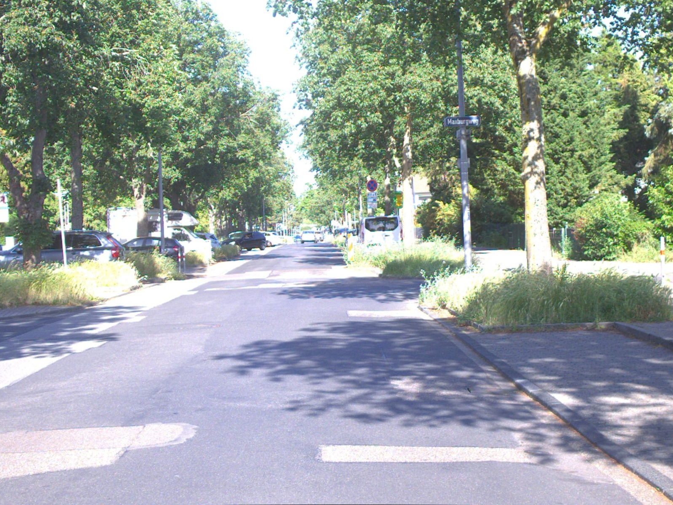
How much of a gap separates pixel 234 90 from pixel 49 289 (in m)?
34.2

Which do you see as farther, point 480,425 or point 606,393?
point 606,393

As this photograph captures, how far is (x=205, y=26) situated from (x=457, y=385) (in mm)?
52085

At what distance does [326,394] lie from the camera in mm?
13170

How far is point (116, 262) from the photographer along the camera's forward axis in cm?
4068

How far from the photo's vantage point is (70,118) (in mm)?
43076

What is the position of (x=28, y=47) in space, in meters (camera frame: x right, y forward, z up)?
(-6.70, 31.36, 4.43)

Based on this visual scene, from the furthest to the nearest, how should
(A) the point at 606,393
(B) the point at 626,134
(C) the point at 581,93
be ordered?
(B) the point at 626,134
(C) the point at 581,93
(A) the point at 606,393

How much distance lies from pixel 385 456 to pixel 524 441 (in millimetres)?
1247

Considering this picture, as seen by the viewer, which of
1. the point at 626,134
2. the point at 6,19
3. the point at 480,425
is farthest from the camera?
the point at 626,134

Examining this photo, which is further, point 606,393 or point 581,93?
point 581,93

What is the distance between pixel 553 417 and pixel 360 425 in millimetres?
1741

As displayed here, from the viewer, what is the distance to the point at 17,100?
114ft

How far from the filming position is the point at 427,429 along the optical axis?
11.2 meters

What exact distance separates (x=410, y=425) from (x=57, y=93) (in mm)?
32271

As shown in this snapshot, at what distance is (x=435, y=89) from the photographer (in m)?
51.3

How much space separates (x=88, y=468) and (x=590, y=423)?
4.03 metres

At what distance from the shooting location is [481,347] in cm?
1838

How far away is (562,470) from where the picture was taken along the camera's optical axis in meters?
9.30

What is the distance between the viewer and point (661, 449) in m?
9.88

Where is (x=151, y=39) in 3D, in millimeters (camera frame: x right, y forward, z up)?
(-5317, 41398, 6086)

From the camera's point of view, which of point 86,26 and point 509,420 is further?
point 86,26

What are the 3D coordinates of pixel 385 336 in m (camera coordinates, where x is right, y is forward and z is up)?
(0.68, 20.19, -1.16)
